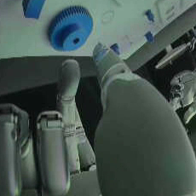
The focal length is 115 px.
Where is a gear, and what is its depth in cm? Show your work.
Location: (72, 27)
Opposite edges: (52, 47), (87, 11)
Size in pixels = √((87 − 52)² + (47 − 11)²) = 50 px
Actual size ≈ 5.8 cm
Depth = focal length × actual size ÷ size in pixels = 115 × 5.8 ÷ 50 = 13.3 cm
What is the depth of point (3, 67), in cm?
13.0
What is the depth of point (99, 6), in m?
0.135
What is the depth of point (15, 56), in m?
0.127
